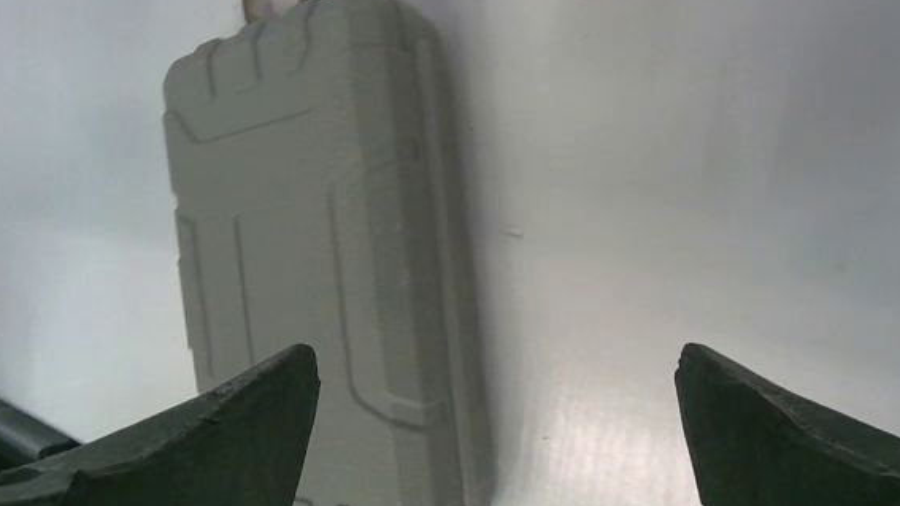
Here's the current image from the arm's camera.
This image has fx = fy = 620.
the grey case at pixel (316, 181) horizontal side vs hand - left
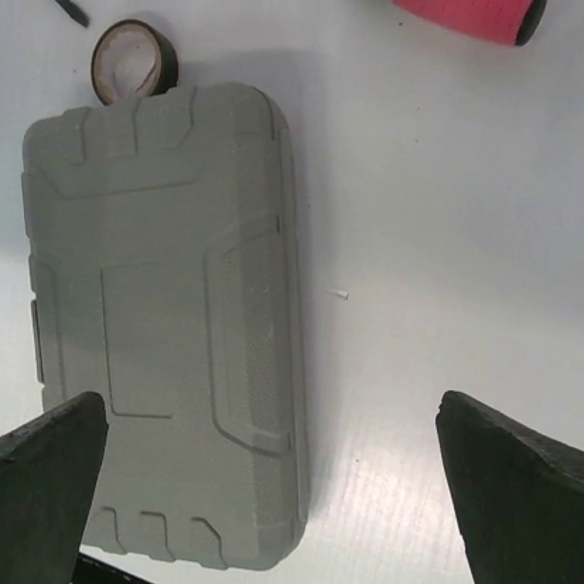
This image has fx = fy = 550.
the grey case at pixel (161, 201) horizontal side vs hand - left
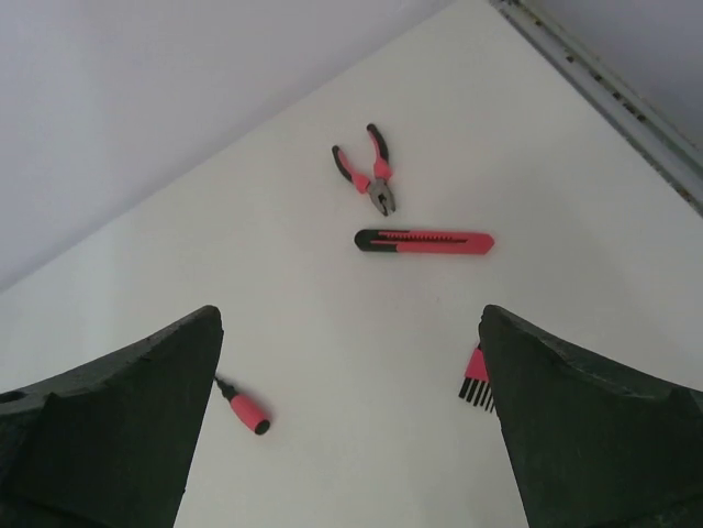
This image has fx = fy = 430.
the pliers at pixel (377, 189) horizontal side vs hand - right
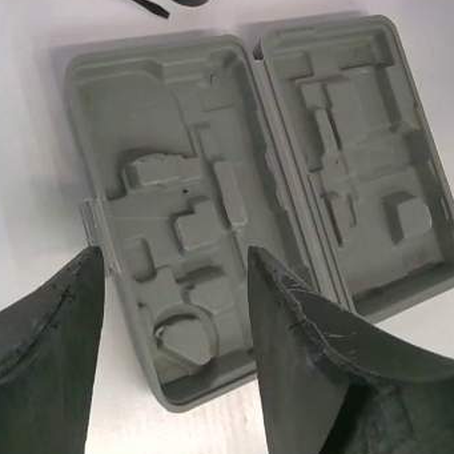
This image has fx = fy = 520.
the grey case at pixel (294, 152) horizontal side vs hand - right
